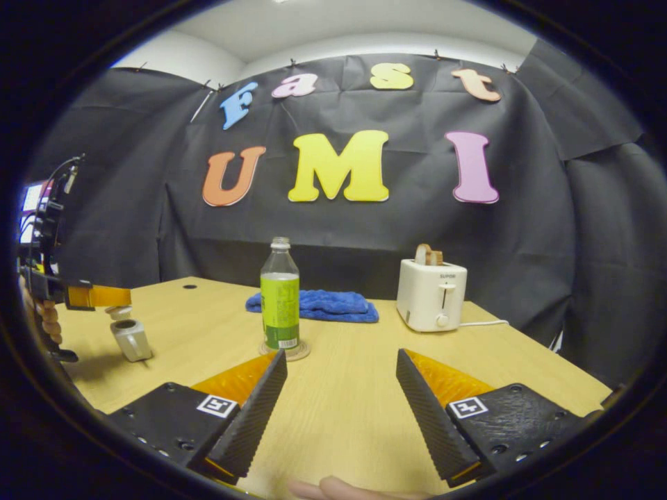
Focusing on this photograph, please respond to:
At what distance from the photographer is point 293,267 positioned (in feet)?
1.076

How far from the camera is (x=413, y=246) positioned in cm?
63.5

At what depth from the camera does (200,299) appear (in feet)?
1.888

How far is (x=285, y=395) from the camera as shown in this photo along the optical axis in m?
0.214

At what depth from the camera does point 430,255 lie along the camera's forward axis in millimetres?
486

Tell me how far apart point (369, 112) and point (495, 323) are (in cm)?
92.0

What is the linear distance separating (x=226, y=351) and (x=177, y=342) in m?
0.112

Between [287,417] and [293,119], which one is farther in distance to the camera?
[293,119]

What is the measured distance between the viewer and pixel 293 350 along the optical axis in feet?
1.051

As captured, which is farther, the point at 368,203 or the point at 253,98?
the point at 253,98

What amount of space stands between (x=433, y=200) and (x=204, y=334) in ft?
2.353

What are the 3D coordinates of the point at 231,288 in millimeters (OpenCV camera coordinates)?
(-380, 158, 746)

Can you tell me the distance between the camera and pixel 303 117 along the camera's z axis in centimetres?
78.9

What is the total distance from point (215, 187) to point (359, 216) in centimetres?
67.6

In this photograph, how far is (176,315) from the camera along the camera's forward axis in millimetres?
427

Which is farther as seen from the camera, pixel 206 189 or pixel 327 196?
pixel 206 189

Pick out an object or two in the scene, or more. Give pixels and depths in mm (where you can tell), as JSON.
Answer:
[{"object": "wooden table", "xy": [351, 417], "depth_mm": 178}, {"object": "folded blue cloth", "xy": [317, 305], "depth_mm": 530}, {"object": "round coaster", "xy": [301, 351], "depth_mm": 337}, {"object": "pale teapot lid", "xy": [120, 312]}, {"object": "white toaster", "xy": [432, 295], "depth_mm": 403}, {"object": "clear water bottle", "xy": [279, 298]}]

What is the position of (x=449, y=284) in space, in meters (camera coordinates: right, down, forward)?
(0.228, 0.077, 0.392)
